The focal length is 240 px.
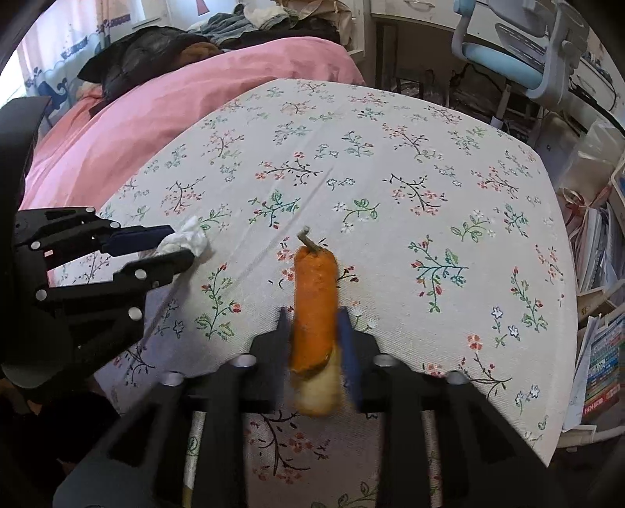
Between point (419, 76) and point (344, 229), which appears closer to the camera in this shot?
point (344, 229)

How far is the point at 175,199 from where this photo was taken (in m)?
0.196

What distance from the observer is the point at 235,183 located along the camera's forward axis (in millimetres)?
200

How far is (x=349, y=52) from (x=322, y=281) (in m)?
0.989

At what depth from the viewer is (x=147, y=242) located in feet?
0.455

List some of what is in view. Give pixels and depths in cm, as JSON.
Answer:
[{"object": "tissue", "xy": [191, 234], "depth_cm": 15.3}]

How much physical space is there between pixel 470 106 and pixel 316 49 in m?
0.928

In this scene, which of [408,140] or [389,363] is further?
[408,140]

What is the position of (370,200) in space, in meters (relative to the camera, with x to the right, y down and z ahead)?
(0.045, -0.041, 0.177)

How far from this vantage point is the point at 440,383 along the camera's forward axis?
0.211 feet

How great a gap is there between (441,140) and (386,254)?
18.2cm

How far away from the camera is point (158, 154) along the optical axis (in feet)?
0.829

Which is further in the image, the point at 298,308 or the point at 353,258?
the point at 353,258

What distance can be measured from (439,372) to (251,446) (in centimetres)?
10.4

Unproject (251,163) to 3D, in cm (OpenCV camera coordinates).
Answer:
(-5.8, -8.8, 21.6)

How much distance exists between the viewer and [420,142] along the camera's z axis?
8.80 inches

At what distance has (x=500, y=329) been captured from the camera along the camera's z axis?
0.109 m

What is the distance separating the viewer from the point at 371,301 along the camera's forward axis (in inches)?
5.20
